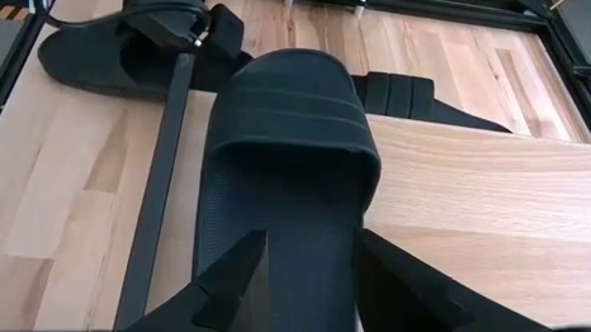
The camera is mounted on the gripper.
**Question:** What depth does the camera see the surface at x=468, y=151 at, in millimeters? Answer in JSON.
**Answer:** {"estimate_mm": 300}

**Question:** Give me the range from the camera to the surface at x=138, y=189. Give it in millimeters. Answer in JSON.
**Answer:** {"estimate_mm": 387}

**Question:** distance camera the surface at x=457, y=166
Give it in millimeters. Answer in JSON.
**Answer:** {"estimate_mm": 289}

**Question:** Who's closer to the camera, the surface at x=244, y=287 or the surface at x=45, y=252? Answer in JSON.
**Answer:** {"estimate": "surface at x=244, y=287"}

